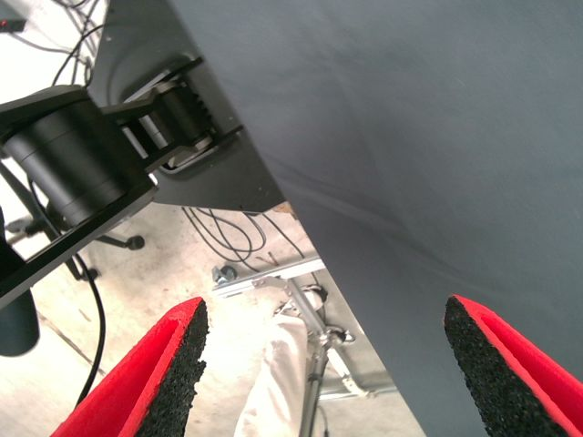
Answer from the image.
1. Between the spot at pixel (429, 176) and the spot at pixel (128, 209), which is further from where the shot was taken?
The spot at pixel (128, 209)
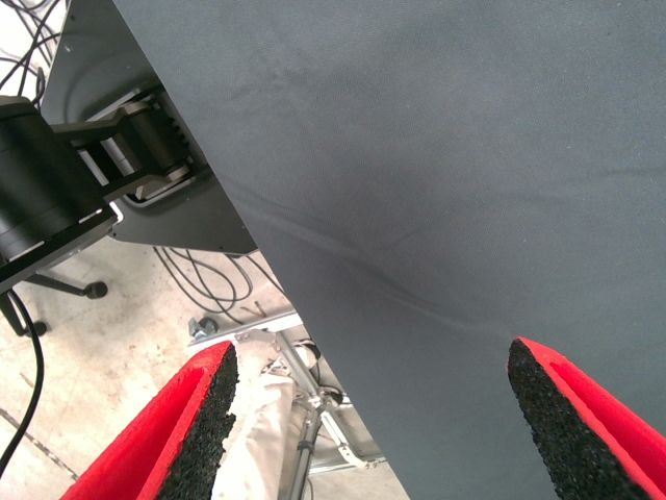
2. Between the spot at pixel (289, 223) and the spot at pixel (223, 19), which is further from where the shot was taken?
The spot at pixel (289, 223)
